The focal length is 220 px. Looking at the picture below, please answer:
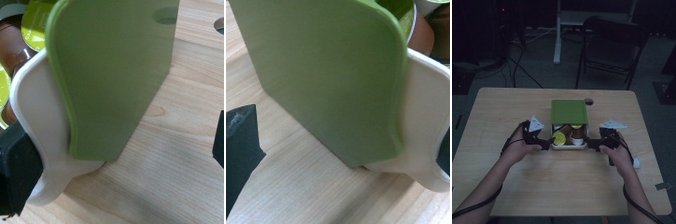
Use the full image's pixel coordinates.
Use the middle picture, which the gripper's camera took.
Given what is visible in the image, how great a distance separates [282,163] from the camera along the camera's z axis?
0.17m

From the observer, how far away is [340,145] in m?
0.16

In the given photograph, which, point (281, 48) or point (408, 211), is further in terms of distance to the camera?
point (408, 211)

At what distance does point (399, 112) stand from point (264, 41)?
0.337ft

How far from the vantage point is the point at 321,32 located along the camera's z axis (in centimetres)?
9.7

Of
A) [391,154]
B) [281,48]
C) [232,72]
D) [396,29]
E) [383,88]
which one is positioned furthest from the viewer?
[232,72]

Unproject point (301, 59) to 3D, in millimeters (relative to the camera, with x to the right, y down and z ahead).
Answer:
(-20, -29, 124)

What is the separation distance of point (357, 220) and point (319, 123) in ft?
0.23

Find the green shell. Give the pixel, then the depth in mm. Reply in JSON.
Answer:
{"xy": [324, 65], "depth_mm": 111}

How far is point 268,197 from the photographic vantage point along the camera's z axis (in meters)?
0.16

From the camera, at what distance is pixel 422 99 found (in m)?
0.08

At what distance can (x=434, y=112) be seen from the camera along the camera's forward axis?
77 mm

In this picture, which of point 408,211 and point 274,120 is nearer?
point 408,211

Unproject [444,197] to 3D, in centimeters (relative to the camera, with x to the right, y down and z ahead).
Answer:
(7.5, 6.0, 16.1)

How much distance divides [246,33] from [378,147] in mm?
125

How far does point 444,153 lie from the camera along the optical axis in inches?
3.53

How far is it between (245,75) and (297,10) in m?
0.16

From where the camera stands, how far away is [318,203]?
15.8 cm
